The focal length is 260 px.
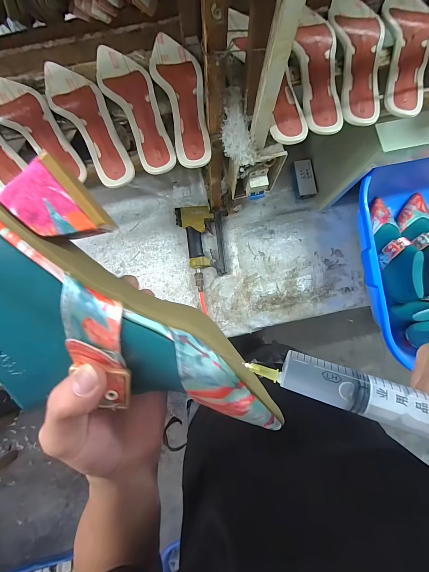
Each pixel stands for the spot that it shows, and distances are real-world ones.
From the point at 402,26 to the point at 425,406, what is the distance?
0.58 metres

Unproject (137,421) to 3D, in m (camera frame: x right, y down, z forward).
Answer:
(-0.062, 0.108, 0.210)

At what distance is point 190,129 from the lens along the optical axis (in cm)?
42.8

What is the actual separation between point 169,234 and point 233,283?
0.755ft

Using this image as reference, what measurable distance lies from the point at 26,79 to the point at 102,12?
7.12 inches

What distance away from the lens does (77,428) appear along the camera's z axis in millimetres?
165

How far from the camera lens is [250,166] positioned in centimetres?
43.9

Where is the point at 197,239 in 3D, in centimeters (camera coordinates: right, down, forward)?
(-4.8, -13.1, 70.8)

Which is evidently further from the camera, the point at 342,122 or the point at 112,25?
the point at 112,25

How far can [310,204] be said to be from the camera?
73.1cm

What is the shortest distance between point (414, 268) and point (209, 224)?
51.1 centimetres

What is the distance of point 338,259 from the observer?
2.371ft

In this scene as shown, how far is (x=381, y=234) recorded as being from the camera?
659 mm

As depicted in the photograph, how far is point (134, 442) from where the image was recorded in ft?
0.69

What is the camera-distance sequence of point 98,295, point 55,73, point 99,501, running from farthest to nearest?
point 55,73
point 99,501
point 98,295

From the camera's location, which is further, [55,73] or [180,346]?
[55,73]

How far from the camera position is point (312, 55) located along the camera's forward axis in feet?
1.31

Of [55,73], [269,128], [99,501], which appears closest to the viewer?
[99,501]

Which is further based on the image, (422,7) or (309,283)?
(309,283)

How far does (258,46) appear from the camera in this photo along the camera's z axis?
0.965 feet

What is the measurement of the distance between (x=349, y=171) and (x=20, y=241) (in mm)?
659

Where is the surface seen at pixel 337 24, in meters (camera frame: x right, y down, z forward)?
(0.198, -0.423, 0.402)

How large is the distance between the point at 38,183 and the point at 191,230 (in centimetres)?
57.2
